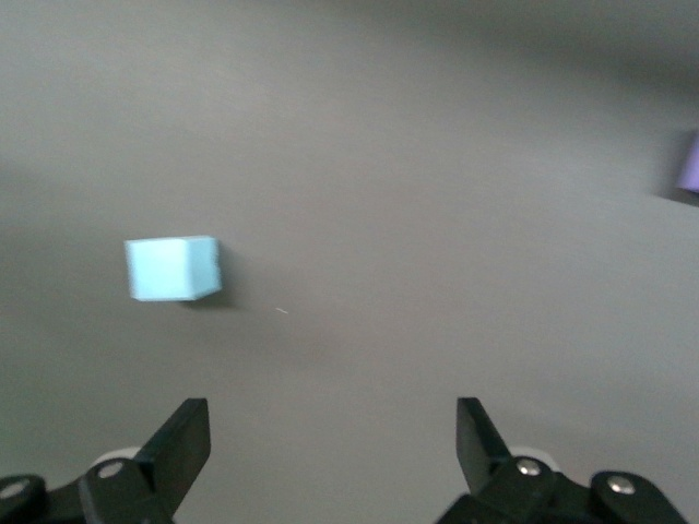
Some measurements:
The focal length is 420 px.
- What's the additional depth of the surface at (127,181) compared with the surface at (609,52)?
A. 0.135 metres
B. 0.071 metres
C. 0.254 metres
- B.
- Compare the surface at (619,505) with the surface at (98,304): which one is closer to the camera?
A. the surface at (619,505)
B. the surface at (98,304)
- A.
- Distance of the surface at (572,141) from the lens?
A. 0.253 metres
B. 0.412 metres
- B.
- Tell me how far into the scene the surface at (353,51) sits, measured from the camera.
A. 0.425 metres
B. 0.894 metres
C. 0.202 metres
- A.
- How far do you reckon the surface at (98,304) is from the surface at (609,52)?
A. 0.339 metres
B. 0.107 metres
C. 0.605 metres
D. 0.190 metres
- C.
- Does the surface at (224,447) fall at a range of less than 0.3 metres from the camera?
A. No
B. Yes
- A.
